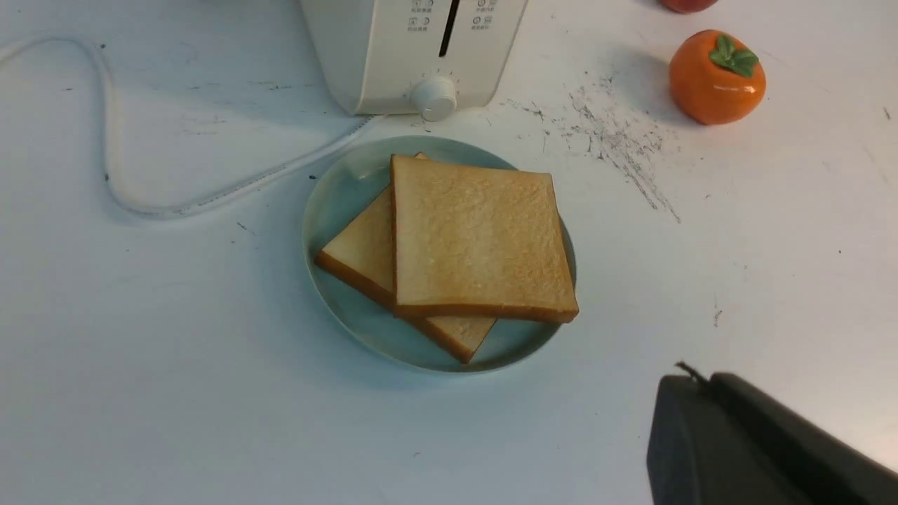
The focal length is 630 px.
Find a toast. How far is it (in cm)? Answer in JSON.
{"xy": [481, 257], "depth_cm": 40.1}
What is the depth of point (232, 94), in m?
0.463
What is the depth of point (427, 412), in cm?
37.5
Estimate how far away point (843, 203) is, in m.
0.592
